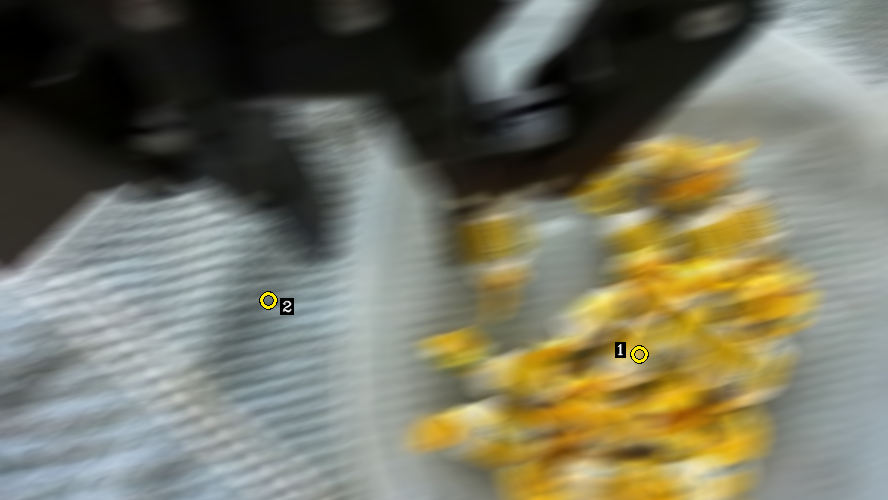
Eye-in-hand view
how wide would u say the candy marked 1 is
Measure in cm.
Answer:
1.5
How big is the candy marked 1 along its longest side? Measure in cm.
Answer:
2.3
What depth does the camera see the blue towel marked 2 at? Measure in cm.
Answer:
18.0
